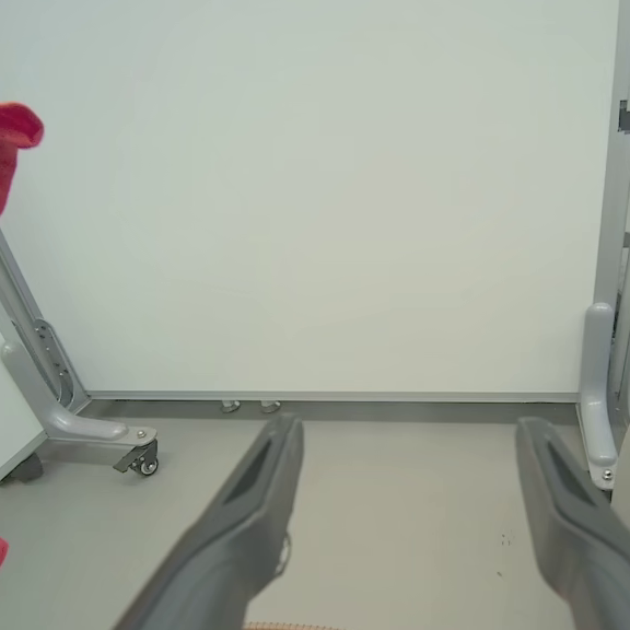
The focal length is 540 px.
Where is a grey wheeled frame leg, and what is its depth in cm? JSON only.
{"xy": [76, 429], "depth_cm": 92.3}
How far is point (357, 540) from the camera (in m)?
0.77
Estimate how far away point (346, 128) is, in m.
0.71
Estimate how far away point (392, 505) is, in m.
0.81
